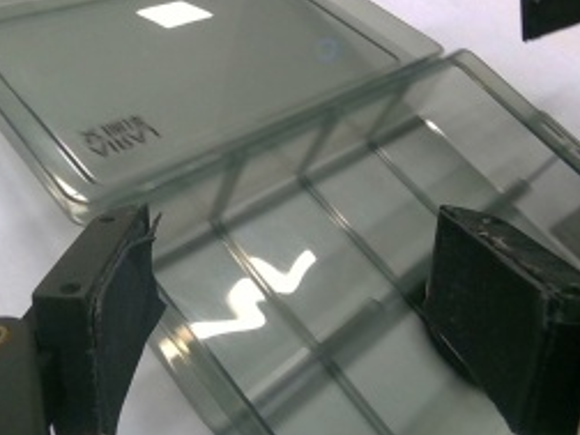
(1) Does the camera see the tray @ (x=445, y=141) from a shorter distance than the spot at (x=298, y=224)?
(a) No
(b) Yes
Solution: a
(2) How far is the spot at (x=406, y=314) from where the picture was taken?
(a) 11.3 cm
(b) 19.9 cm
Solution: b
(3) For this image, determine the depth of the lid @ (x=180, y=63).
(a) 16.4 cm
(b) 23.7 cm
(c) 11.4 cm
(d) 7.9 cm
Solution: b
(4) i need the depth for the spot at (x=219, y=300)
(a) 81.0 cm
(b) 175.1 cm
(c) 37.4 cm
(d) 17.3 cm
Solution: d
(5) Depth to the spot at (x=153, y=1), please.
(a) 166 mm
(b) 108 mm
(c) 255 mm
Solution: c
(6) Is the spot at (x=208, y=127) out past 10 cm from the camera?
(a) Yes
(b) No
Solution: a
